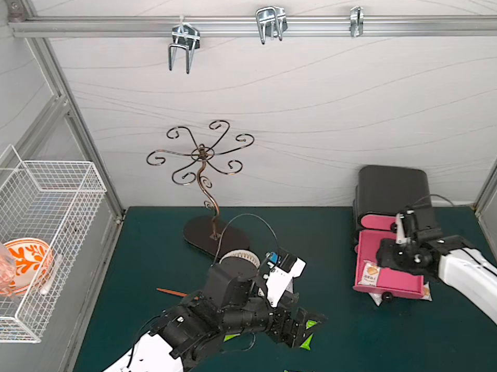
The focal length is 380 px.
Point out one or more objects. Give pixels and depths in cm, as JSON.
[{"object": "orange brush tool", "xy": [188, 296], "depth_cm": 57.7}, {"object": "metal scroll jewelry stand", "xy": [213, 233], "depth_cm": 114.0}]
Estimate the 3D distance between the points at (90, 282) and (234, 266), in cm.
74.9
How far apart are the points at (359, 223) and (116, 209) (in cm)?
78.4
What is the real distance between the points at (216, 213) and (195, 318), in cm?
53.3
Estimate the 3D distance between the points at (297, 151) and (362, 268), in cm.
39.0
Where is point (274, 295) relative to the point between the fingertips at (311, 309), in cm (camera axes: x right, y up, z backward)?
-6.7, 3.6, 7.6
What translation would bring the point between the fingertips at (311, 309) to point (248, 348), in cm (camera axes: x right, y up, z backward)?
-11.2, -5.7, 5.9
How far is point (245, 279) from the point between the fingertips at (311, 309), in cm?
20.5
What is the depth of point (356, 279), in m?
0.995
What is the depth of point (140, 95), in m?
0.986
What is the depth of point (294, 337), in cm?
61.6
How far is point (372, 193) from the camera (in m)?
1.069
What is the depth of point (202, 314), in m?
0.566
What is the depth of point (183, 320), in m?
0.534
